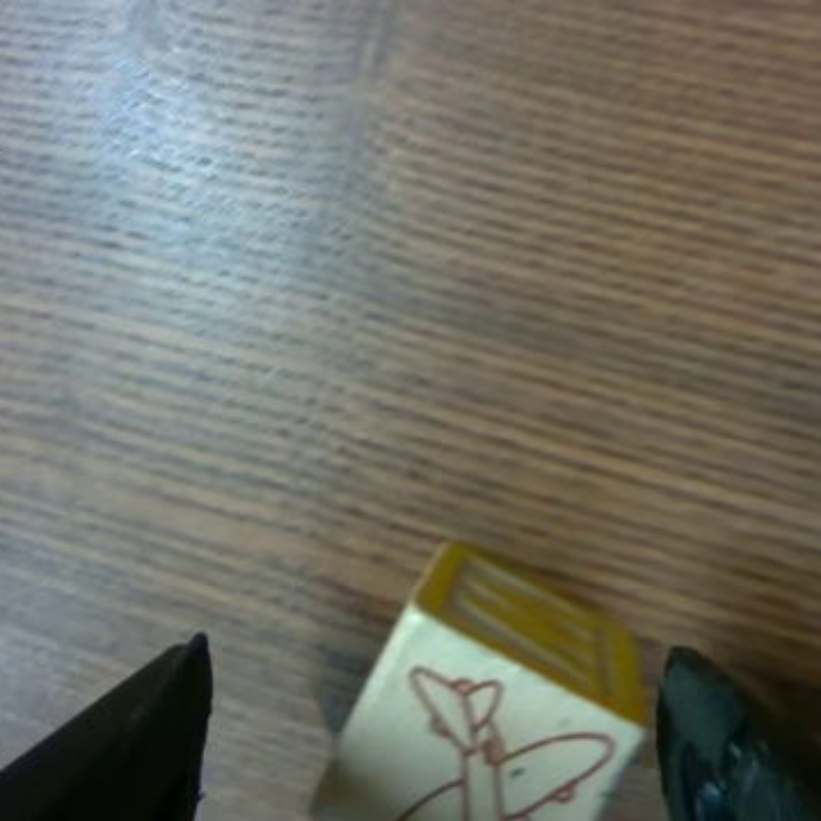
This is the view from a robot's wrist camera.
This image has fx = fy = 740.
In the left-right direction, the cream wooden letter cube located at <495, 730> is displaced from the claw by 7 mm right.
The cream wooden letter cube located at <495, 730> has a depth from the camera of 82 mm.
